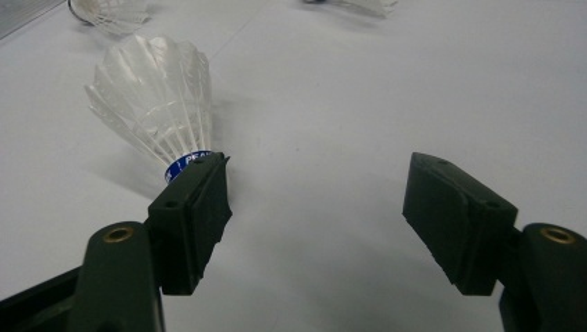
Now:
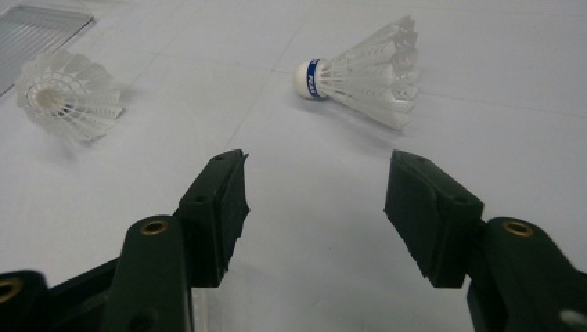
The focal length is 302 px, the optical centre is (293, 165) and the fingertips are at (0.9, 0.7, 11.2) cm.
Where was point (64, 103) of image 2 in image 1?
[98, 12]
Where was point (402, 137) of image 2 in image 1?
[385, 20]
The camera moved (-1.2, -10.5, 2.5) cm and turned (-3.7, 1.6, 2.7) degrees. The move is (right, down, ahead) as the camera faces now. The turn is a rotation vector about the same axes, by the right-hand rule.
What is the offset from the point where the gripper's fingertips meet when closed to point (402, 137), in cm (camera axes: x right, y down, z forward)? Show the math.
Match in image 1: (385, 20)
Lens distortion: small
Without the rotation = (385, 20) rotated by (3.7, -1.6, -2.7) degrees = (371, -8)
Parallax in y = -8 - 137 = -145 px
Pixels from centre = -8 - 165 = -173 px
Depth = (focal length * move down - pixels from centre * move ahead) / parallax = (302 * (-10.5) - (-173) * 2.5) / (-145) = (-3171 - (-432.5)) / (-145) = -2738.5 / (-145) = 18.9 cm
Right of the camera = (x - centre x) * depth / focal length = (402 - 293) * 18.9 / 302 = 6.8 cm
Down from the camera = (y - centre y) * depth / focal length = (137 - 165) * 18.9 / 302 = -1.8 cm
From the fingertips = (right, down, depth) - fingertips = (6.8, -1.8, 18.9) - (0.9, 0.7, 11.2) = (5.9, -2.5, 7.7) cm
Between the fingers? no
